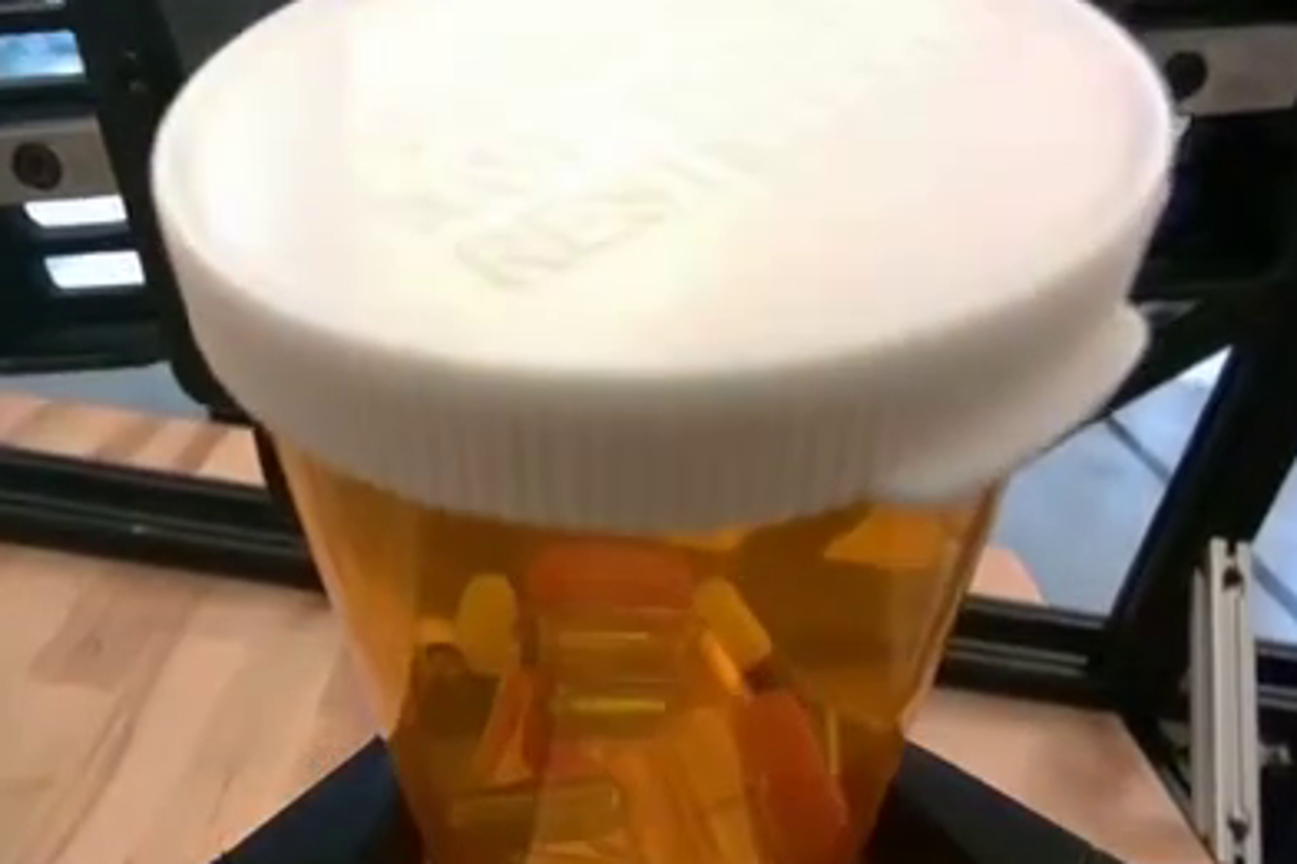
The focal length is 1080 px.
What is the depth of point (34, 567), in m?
0.554
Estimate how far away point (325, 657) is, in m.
0.521
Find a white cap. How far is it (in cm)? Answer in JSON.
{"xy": [656, 249], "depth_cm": 4.6}
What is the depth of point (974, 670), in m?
0.569
